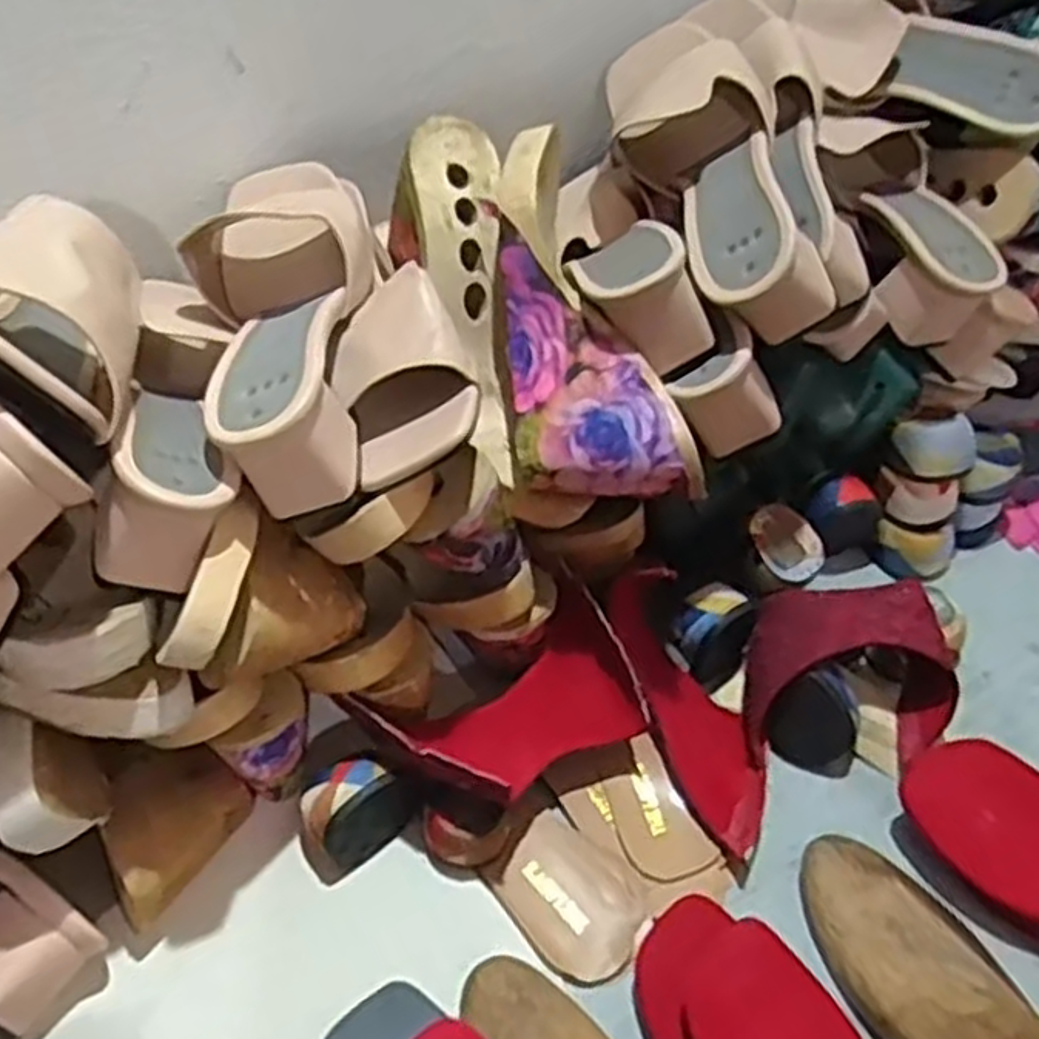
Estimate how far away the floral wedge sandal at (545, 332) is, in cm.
59.4
